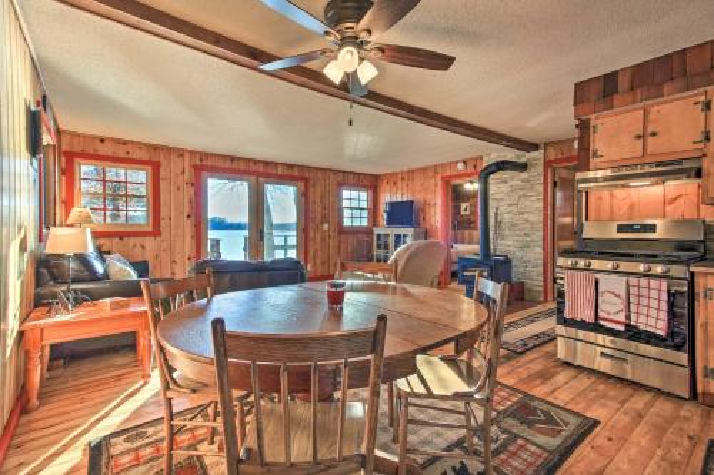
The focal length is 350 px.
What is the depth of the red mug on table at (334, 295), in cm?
166.4
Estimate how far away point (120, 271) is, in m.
3.35
